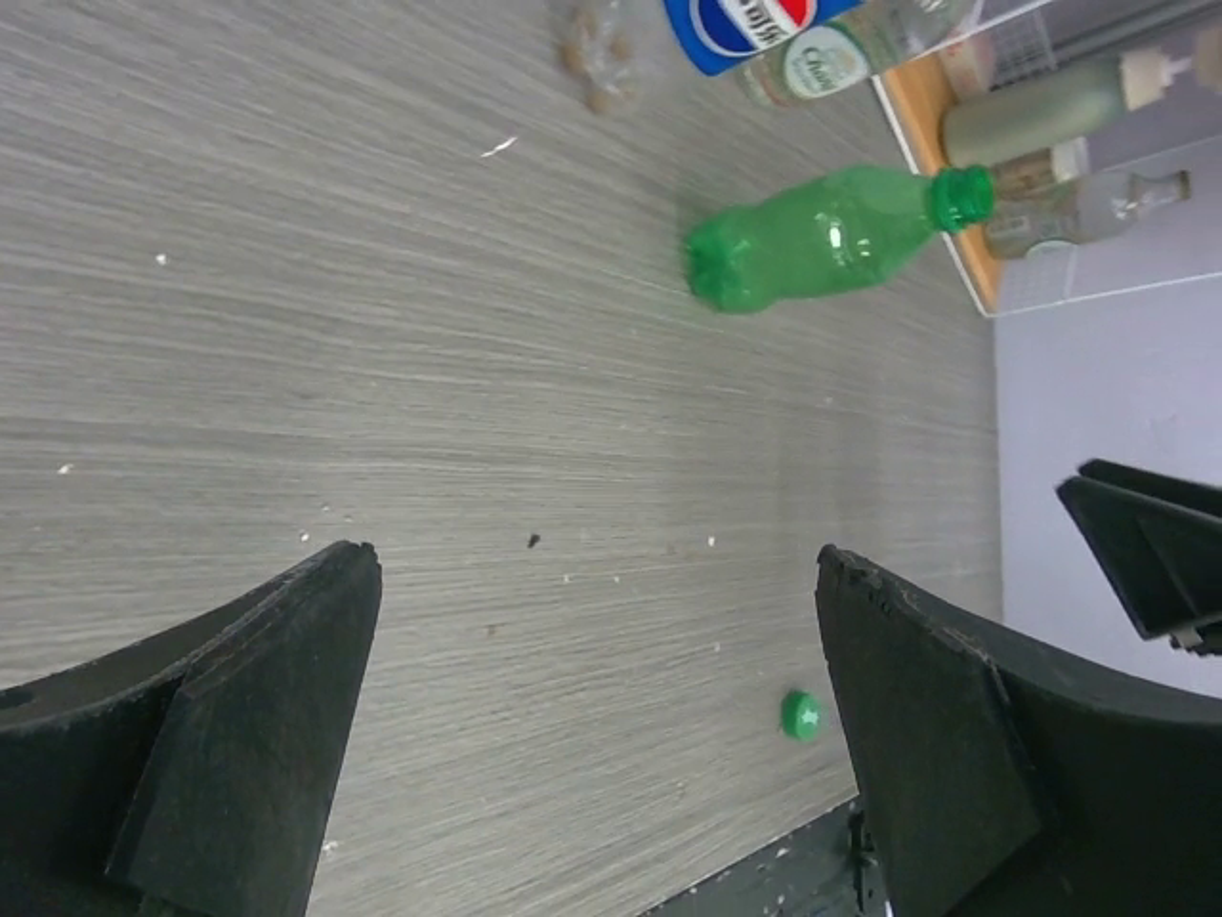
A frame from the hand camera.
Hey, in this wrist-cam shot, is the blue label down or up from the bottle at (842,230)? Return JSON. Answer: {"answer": "up"}
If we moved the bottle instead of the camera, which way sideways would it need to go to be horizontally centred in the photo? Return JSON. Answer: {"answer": "left"}
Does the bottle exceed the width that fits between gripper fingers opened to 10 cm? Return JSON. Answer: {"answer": false}
